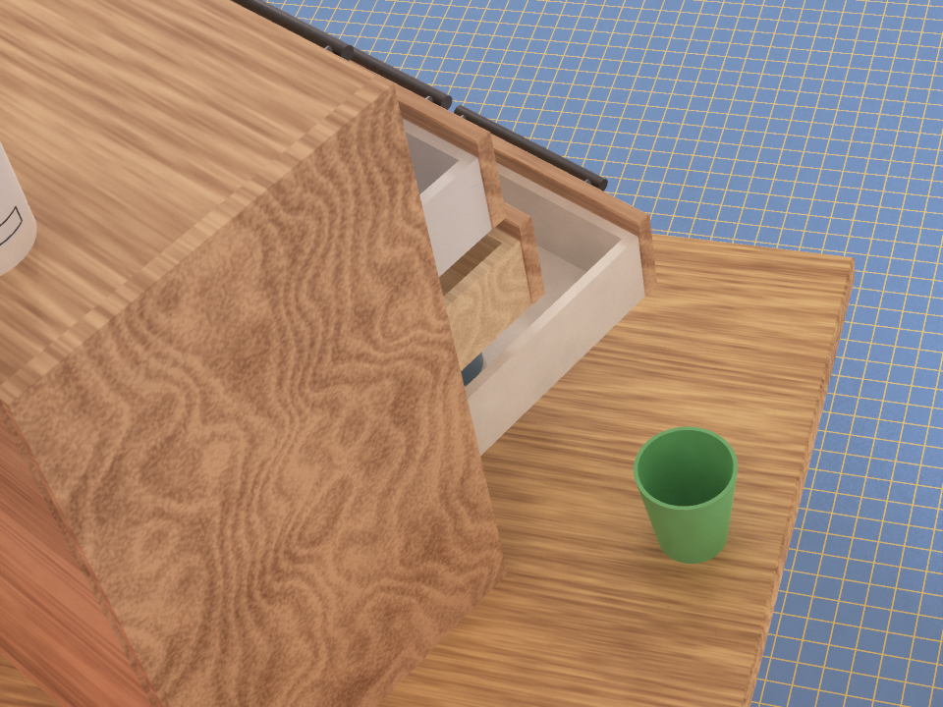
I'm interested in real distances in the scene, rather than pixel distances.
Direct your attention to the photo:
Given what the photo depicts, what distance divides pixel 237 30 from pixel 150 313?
7.85 inches

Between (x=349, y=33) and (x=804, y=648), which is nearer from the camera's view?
(x=804, y=648)

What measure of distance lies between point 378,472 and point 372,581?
0.091 metres

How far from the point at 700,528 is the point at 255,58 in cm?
47.2

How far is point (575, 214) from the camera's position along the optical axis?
4.552 feet

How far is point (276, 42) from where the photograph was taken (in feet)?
3.560

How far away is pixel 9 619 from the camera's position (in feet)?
4.246

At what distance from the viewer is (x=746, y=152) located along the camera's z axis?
8.757ft

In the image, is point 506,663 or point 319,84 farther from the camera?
point 506,663

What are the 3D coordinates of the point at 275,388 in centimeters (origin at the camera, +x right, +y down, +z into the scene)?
(-10.9, 1.9, 109.0)

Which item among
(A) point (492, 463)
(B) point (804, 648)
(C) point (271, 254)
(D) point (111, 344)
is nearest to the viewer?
(D) point (111, 344)

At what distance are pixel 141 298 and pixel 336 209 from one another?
5.30 inches

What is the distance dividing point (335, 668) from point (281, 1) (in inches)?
75.73

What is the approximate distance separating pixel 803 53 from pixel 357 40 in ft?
2.187

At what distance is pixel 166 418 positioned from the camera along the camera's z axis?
1031 mm

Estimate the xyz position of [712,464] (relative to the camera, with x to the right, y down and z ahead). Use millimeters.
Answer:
(169, 78, 1368)

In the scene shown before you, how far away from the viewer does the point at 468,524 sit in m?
1.322

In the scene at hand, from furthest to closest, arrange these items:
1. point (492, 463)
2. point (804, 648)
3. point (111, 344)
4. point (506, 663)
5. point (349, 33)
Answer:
point (349, 33) → point (804, 648) → point (492, 463) → point (506, 663) → point (111, 344)

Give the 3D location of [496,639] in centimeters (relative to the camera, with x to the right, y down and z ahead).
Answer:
(1.7, 20.0, 136.1)

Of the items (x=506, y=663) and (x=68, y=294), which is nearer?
(x=68, y=294)

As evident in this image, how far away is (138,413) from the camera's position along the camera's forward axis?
101.2cm

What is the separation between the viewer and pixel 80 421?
98.0cm

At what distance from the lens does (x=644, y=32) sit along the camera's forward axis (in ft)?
9.387
